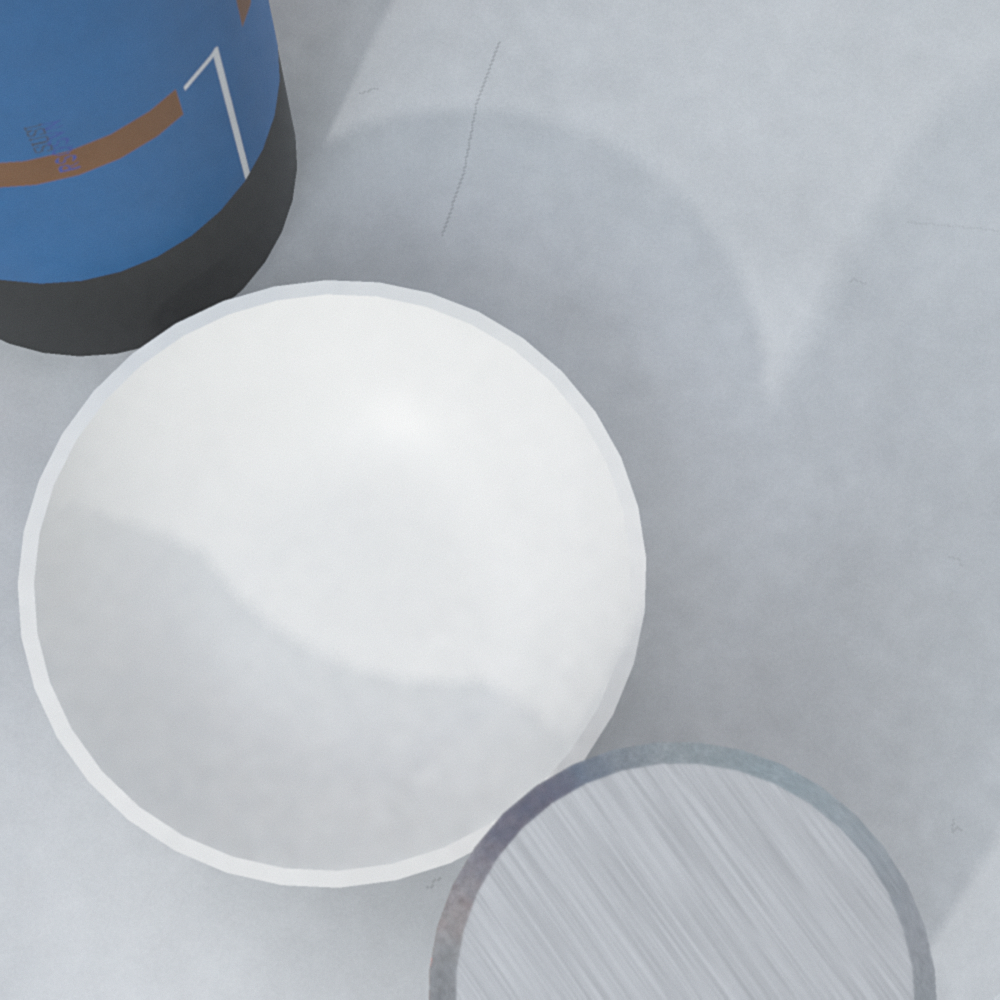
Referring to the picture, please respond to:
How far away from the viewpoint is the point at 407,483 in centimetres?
44.9

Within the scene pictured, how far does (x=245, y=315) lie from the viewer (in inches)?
16.90

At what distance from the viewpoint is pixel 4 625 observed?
0.445 m

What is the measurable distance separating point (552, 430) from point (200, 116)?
0.093m

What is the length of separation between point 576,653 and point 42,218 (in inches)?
5.10

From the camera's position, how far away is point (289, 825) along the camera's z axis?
1.370ft

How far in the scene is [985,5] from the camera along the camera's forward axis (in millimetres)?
485

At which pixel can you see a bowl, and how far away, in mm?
[331, 582], 443 mm

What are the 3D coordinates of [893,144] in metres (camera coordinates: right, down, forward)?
(0.085, -0.077, 0.476)

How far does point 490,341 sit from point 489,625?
57 millimetres

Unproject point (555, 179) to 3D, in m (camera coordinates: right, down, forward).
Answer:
(0.012, -0.069, 0.473)

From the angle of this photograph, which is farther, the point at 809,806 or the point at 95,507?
the point at 95,507

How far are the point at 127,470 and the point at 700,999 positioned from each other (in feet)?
0.575

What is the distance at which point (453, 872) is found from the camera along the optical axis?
43.0 centimetres

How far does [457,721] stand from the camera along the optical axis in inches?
17.08

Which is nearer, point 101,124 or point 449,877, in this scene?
point 101,124

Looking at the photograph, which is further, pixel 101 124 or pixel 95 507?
pixel 95 507

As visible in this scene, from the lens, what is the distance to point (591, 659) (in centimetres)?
42.0
